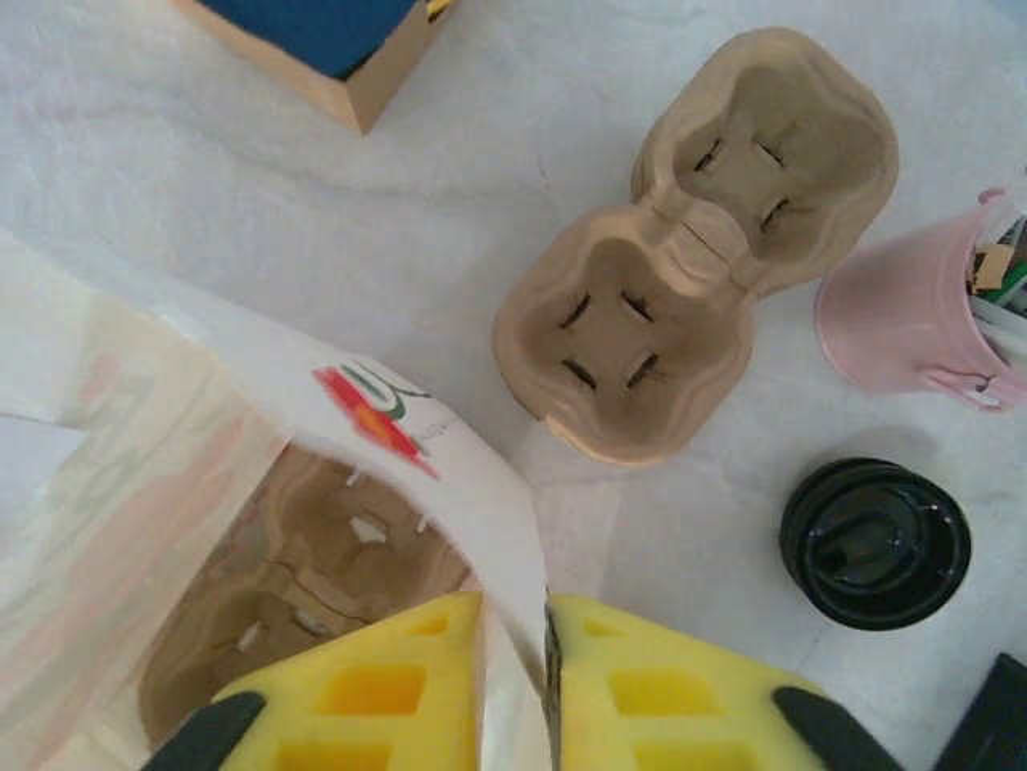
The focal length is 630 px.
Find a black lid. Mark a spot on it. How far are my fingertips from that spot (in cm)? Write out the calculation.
Where the fingertips would meet: pixel (516, 625), depth ~ 9.3 cm
Black lid: pixel (875, 538), depth ~ 34.9 cm
Forward = object depth - fingertip depth = 34.9 - 9.3 = 25.6 cm
Right of the fingertips ~ 20.5 cm
Down from the fingertips ~ 4.9 cm
Total distance = sqrt(forward**2 + right**2 + down**2) = sqrt(25.6**2 + 20.5**2 + 4.9**2) = 33.2 cm
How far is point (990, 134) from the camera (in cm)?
39.0
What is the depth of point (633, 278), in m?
0.31
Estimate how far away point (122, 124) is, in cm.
34.8
